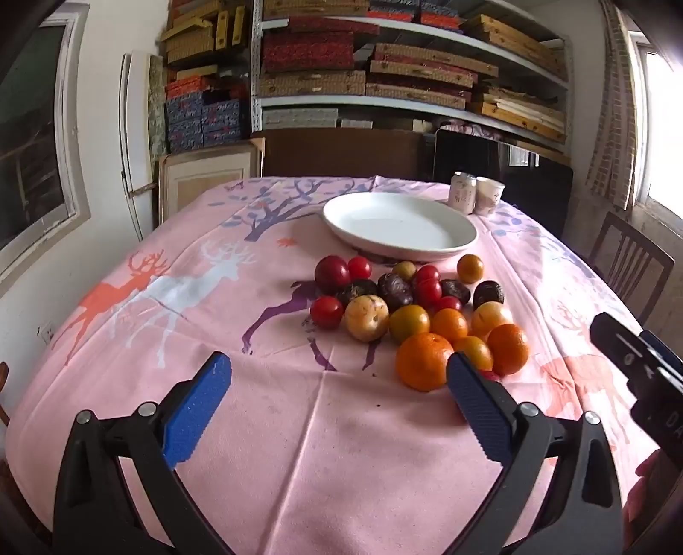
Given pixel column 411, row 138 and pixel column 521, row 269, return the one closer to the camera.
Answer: Pixel column 521, row 269 is in front.
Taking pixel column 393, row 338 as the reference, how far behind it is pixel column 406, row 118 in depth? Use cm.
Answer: Approximately 97.1 centimetres.
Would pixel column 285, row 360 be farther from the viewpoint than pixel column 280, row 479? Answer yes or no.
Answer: yes
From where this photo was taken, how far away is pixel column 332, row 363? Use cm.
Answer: About 21.3 centimetres.
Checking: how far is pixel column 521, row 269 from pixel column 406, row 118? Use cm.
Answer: About 122.2 centimetres.
